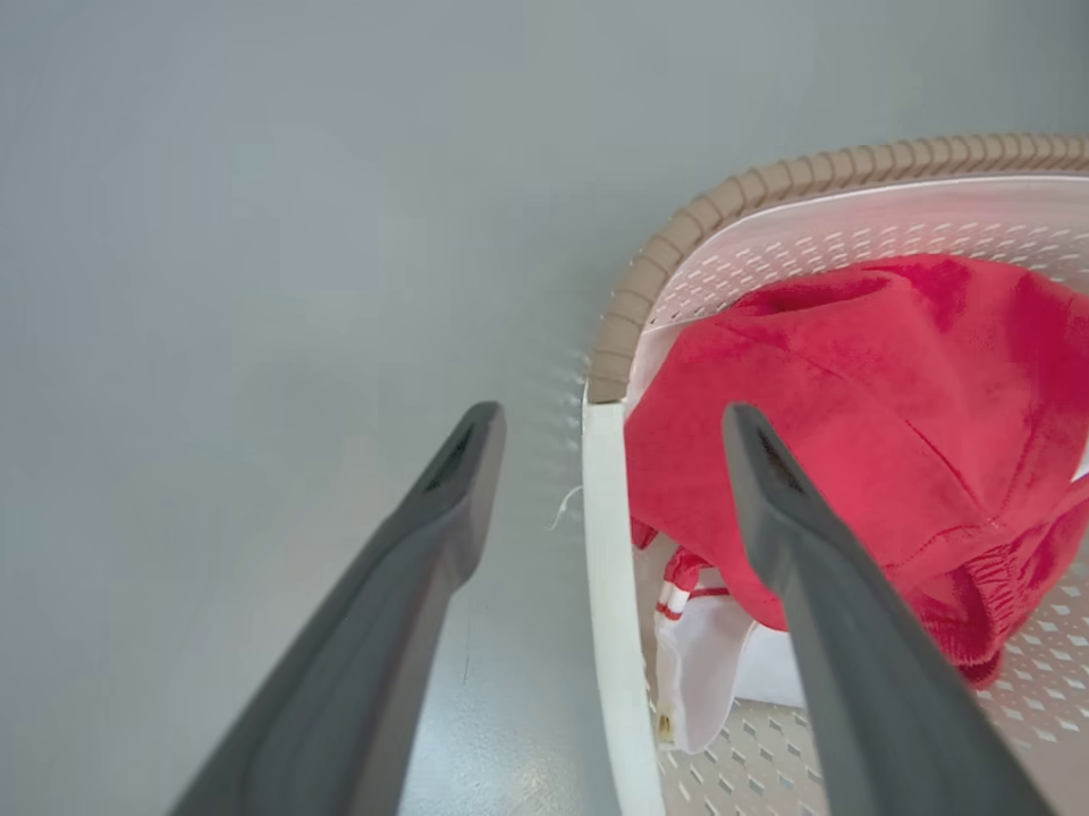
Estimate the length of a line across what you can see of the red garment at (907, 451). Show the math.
Real size ≈ 16.7 cm
Edges: (674, 344), (1083, 533)
Size in pixels = √((1083 − 674)² + (533 − 344)²) = 451 px
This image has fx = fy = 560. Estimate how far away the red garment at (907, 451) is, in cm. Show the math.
Depth = focal length × real size / size in pixels = 560 × 16.7 / 451 = 20.7 cm
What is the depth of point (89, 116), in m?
0.246
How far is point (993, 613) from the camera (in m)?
0.195
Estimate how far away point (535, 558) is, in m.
0.281
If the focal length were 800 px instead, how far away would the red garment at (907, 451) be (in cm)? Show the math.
Depth = focal length × real size / size in pixels = 800 × 16.7 / 451 = 29.6 cm
